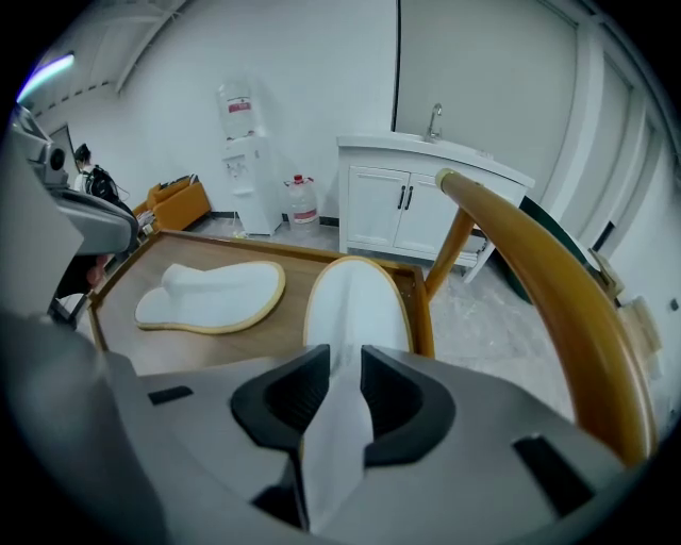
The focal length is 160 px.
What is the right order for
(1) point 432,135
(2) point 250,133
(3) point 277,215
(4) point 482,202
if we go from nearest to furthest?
(4) point 482,202 → (1) point 432,135 → (2) point 250,133 → (3) point 277,215

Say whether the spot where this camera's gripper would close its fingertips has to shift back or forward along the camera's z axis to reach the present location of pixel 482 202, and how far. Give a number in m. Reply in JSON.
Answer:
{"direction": "back", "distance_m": 0.019}

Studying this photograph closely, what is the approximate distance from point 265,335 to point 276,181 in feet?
5.04

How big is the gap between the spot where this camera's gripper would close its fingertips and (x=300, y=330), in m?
0.07

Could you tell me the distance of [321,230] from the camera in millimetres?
1451

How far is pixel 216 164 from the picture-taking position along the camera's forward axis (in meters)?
1.23

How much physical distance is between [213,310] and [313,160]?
131.6cm

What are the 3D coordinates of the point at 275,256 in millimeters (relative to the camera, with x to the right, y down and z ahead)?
(-113, -21, 241)

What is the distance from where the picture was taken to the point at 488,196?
0.08m

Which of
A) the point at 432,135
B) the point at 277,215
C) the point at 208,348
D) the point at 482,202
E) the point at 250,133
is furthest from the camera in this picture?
the point at 277,215

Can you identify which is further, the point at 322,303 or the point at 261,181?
the point at 261,181

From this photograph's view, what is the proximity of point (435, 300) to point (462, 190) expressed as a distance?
980 millimetres

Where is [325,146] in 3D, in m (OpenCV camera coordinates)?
(-0.158, -0.915, 1.017)

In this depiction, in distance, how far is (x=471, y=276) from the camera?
3.142 feet

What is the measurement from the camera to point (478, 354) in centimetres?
68.2

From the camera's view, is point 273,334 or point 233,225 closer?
point 273,334

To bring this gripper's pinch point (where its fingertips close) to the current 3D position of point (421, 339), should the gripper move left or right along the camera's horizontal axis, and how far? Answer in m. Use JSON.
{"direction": "right", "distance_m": 0.081}

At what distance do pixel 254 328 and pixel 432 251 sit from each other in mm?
1006

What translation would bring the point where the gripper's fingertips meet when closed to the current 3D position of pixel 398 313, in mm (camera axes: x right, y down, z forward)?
(61, -7, 52)

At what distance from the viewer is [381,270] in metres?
0.20

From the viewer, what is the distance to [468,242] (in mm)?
810

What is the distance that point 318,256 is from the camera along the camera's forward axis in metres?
0.23

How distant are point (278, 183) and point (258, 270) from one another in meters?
1.45

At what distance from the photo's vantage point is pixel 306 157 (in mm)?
1097

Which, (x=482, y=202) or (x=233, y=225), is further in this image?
(x=233, y=225)

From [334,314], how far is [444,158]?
78.7 centimetres

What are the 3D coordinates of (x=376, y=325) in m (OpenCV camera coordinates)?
(0.030, 0.056, 0.152)
